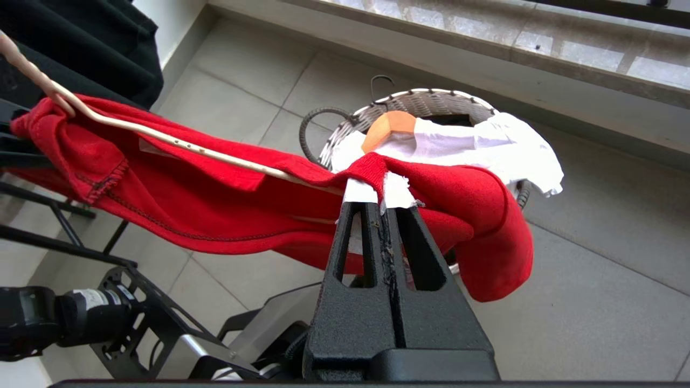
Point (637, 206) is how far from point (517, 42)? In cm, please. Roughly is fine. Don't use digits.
Forty-five centimetres.
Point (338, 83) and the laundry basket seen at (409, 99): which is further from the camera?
Point (338, 83).
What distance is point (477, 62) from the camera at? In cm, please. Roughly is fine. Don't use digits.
Seventy-nine centimetres.
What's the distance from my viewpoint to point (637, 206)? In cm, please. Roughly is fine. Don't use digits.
Seventy-five centimetres.
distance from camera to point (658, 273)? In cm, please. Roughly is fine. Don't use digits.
Seventy-one centimetres.
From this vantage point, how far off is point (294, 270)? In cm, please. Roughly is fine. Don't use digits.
One hundred four centimetres.
